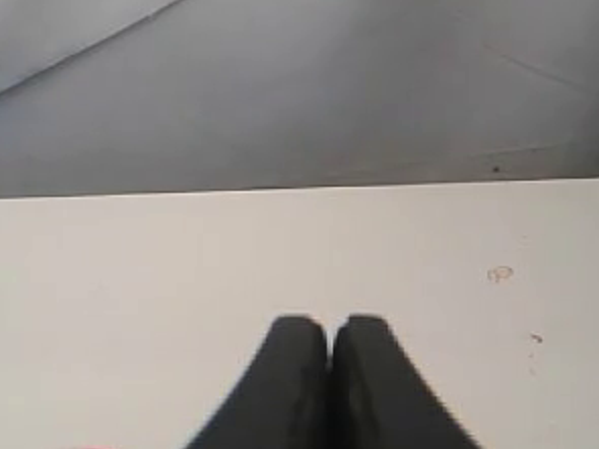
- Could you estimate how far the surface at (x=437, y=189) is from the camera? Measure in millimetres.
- approximately 690 millimetres
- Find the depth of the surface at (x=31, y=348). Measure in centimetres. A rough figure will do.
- approximately 55 centimetres
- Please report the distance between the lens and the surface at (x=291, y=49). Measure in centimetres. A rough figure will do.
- approximately 91 centimetres
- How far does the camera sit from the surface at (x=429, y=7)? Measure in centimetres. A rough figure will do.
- approximately 89 centimetres
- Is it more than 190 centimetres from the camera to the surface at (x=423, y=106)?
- no
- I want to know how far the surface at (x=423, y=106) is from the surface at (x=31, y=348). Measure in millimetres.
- approximately 495 millimetres
